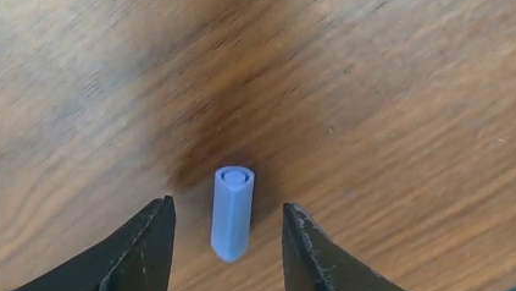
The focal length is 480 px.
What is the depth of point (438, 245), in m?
0.172
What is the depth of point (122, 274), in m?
0.087
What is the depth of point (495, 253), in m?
0.175
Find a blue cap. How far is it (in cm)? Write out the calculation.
Position in the image: (233, 192)
Endpoints: (212, 211), (250, 215)
Apparent size = √((250 - 212)² + (215 - 211)²) = 38 px
Real size ≈ 1.2 cm
Depth = focal length · real size / apparent size = 480 · 1.2 / 38 = 15.2 cm
